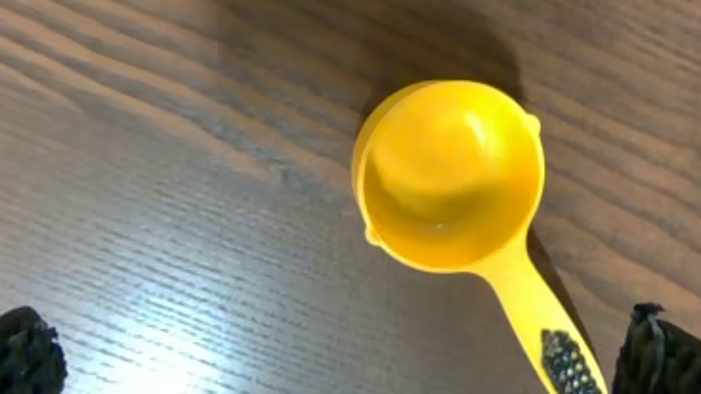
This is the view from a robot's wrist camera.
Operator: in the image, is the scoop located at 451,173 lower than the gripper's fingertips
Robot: no
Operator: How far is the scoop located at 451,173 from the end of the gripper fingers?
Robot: 5.7in
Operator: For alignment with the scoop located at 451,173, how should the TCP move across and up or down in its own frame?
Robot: 1.6in to the right; 1.7in down
